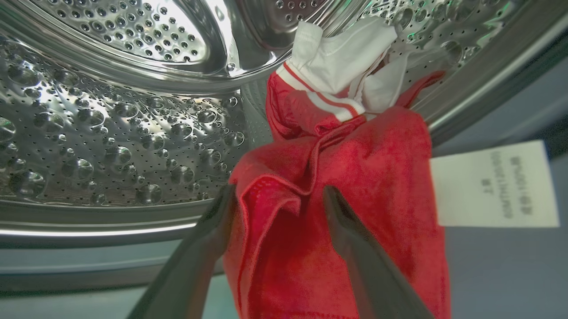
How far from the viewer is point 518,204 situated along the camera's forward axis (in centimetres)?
6.7

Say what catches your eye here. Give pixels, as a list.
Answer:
- white paper label [492,185]

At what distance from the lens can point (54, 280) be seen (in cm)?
10.0

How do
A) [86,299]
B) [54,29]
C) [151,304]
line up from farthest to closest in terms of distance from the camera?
[54,29]
[86,299]
[151,304]

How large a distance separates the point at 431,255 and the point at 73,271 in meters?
0.164

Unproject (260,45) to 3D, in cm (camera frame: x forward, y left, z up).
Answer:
(29.4, 2.9, 15.4)

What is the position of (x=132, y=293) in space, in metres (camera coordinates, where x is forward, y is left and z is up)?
(0.111, 0.078, -0.071)

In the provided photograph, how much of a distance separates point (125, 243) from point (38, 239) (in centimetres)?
3.9

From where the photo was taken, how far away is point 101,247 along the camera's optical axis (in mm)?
112

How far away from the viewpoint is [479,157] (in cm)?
7.6

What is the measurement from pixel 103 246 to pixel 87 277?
1.6cm

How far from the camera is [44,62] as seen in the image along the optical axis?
0.725ft

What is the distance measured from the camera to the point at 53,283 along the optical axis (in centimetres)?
10.0

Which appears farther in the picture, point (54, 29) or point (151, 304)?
point (54, 29)

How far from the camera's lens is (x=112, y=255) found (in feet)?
0.369

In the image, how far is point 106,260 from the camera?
11.1 cm

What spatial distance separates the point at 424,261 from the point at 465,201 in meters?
0.028

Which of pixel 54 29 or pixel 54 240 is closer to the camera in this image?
pixel 54 240
